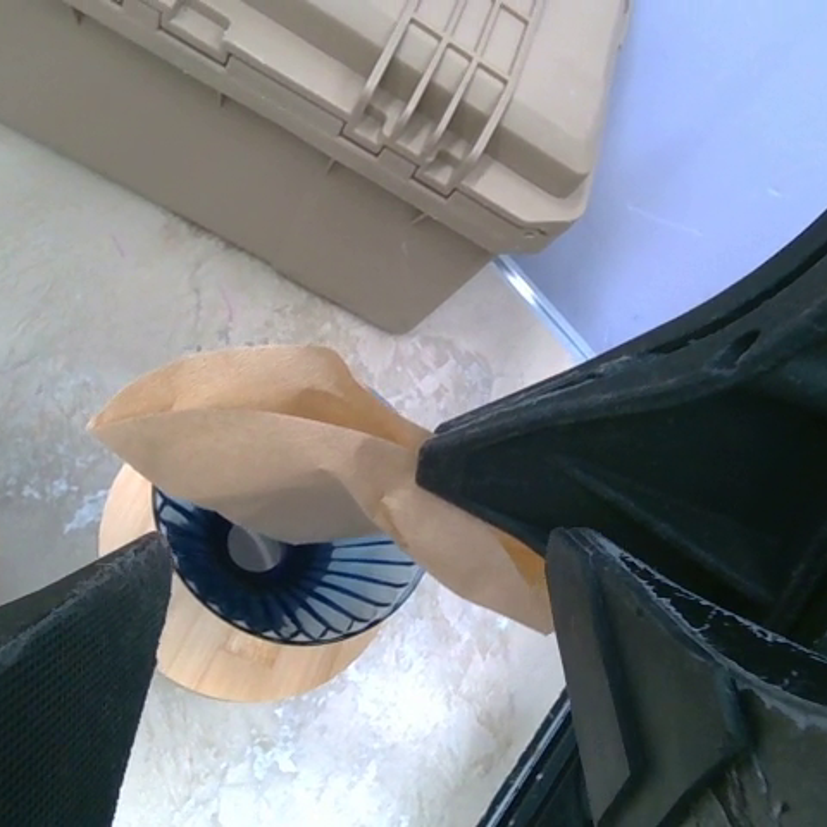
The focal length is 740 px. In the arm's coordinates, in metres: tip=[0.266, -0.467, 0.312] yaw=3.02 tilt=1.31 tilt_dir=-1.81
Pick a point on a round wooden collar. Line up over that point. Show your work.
Round wooden collar: pixel (219, 662)
Spot straight below the gripper: (252, 623)
Error right in the picture: about 0.001 m
Error up in the picture: about -0.006 m
Picture right, in the arm's axes = (cos(yaw), sin(yaw)) = (cos(3.02), sin(3.02)) = (-0.993, 0.121)
Picture up, in the arm's axes = (-sin(yaw), cos(yaw)) = (-0.121, -0.993)
Move = error right * picture right + error up * picture up = 0.001 * (-0.993, 0.121) + (-0.006) * (-0.121, -0.993) = (0.000, 0.006) m
New position = tip + move = (0.266, -0.467) + (0.000, 0.006) = (0.266, -0.461) m
Distance to move = sqrt(0.000^2 + 0.006^2) = 0.006 m
Lined up before moving (within 0.02 m)? 0.006 < 0.02, so yes
